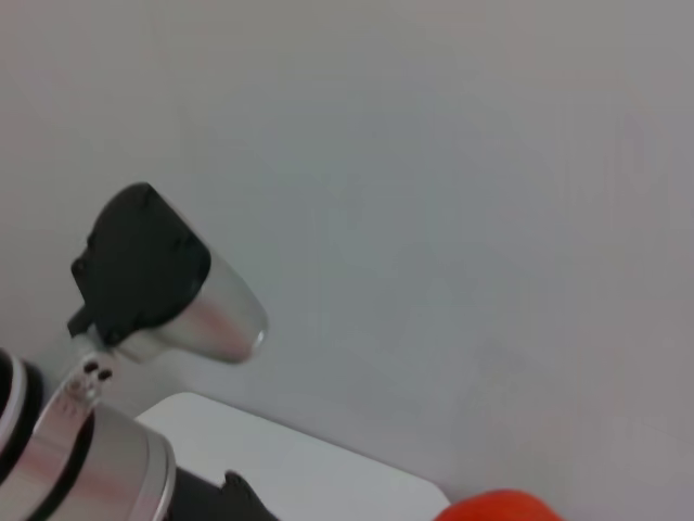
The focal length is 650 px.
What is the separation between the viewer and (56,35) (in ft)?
2.194

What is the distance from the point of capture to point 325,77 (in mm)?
495

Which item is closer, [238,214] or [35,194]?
[238,214]

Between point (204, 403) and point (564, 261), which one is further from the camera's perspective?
point (204, 403)

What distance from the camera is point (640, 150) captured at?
37.8cm

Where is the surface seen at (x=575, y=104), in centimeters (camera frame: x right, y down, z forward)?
(13.0, -9.3, 39.1)

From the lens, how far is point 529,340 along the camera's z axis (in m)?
0.478

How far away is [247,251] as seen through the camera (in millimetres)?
634

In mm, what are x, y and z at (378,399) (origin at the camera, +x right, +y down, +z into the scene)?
(23, 128, 610)

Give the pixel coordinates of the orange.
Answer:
[501,506]

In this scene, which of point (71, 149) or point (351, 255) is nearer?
point (351, 255)

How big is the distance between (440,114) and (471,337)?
0.173 m

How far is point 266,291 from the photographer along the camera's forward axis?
641 millimetres

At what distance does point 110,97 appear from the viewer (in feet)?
2.158

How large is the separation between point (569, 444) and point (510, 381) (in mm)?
62

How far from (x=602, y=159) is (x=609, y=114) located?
2.7 centimetres

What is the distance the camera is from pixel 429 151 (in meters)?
0.466

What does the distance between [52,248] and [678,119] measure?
766 millimetres
